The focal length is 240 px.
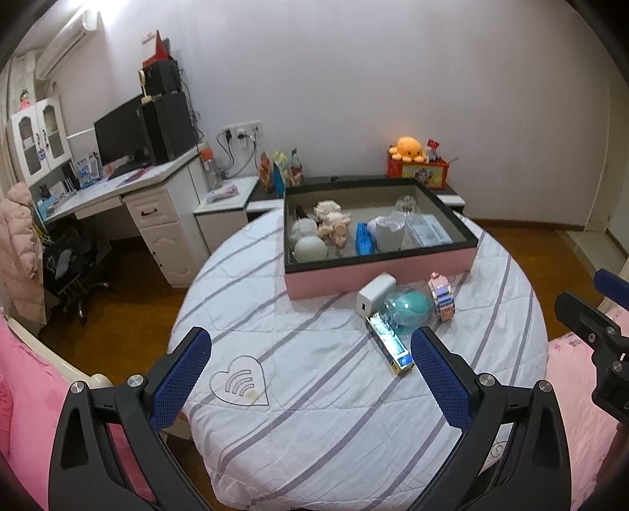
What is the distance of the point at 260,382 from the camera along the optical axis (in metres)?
0.23

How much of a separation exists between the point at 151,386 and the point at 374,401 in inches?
8.09

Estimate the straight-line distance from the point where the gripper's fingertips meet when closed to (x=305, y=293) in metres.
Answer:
0.18

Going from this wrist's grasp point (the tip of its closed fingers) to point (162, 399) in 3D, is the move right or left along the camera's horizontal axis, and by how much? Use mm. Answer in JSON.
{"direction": "left", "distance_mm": 49}

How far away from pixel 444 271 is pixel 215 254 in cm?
37.3

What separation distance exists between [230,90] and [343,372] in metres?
1.44

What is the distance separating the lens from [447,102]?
1034 millimetres

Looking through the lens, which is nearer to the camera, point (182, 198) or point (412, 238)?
point (412, 238)

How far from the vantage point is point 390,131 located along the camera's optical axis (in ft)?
3.97

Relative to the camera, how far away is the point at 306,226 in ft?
1.14

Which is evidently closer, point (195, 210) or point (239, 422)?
point (239, 422)

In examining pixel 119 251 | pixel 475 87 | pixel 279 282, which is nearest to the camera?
pixel 279 282

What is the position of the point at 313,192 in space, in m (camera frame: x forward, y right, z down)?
(0.466, 0.010, -0.130)

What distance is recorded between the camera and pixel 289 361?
0.801 ft

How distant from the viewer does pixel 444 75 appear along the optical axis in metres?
0.93

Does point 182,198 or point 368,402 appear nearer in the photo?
point 368,402

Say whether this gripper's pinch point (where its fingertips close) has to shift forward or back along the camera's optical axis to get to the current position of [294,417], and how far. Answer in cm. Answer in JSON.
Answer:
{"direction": "forward", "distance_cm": 6.4}

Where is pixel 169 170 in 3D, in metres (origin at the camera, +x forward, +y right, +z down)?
(0.934, -0.645, -0.409)

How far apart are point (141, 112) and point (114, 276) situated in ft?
4.43

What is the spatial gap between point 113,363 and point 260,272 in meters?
1.32

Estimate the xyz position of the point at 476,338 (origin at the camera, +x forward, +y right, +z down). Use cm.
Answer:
(22.9, 20.2, 9.6)

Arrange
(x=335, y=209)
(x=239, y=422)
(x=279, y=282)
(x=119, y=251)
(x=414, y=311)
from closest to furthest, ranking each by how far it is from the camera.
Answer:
(x=239, y=422)
(x=414, y=311)
(x=279, y=282)
(x=335, y=209)
(x=119, y=251)

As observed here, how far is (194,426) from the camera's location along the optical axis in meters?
0.19

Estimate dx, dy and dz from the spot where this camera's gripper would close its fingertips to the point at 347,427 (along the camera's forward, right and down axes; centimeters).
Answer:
(5.2, 3.6, 12.1)

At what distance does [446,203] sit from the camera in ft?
3.56

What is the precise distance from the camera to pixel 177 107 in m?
0.98

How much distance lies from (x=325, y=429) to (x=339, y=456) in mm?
31
